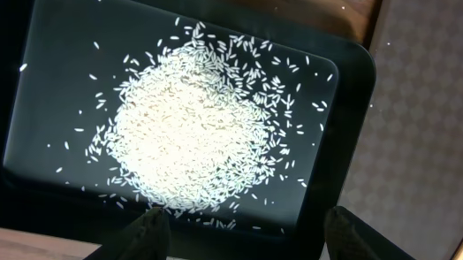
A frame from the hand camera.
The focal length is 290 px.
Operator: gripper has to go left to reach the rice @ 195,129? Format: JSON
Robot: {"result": true}
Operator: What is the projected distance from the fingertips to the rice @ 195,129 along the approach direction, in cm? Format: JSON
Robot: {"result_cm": 13.9}
